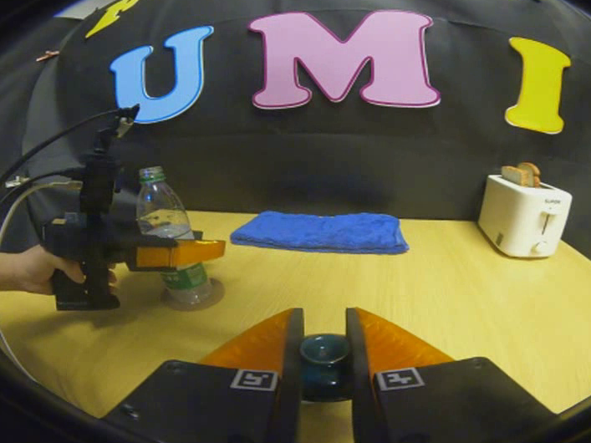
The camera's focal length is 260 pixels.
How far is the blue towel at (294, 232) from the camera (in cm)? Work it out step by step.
Actual size ≈ 34.1 cm
Edges: (236, 231), (401, 234)
Size in pixels = sqrt((401 - 236)^2 + (234 - 231)^2) = 165 px
Distance = focal length * actual size / size in pixels = 260 * 34.1 / 165 = 53.7 cm
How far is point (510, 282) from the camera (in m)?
0.323
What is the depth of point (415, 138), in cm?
45.6
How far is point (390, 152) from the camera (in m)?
0.488
